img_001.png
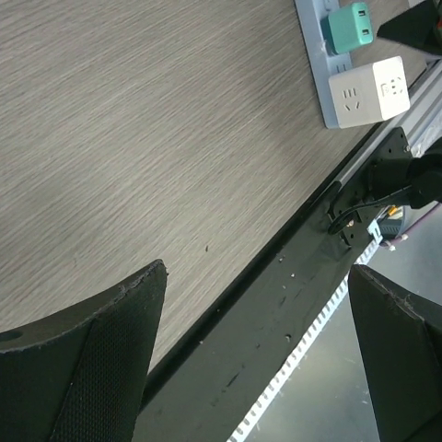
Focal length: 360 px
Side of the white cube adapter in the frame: right.
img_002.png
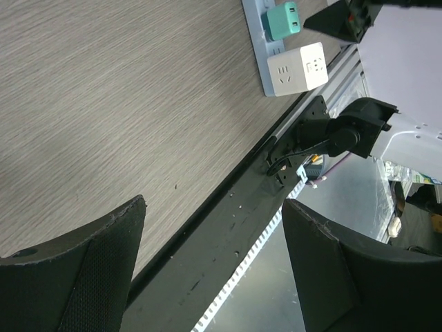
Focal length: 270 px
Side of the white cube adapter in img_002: right.
